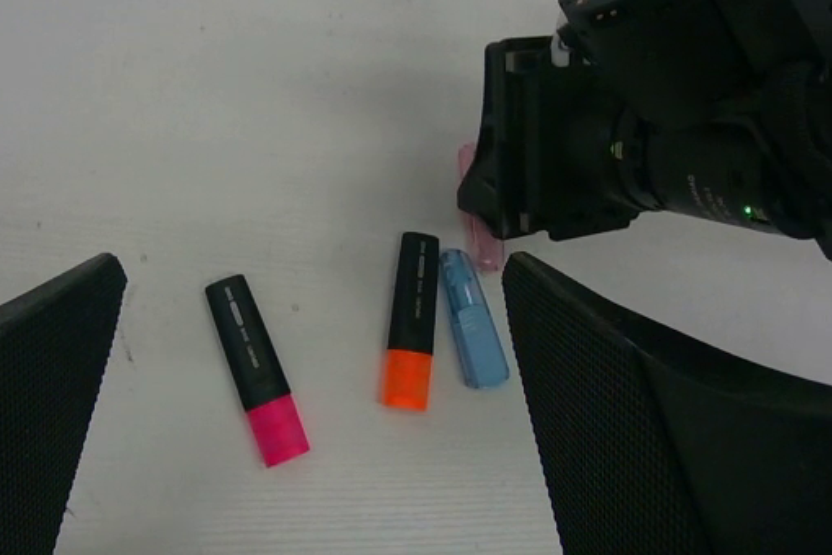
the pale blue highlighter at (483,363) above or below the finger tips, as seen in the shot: below
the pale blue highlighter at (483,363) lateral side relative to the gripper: right
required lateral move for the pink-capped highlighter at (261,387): left
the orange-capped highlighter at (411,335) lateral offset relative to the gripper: right by 51 mm
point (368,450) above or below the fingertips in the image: below
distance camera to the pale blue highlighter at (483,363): 377 mm
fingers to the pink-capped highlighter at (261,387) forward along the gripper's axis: 73 mm
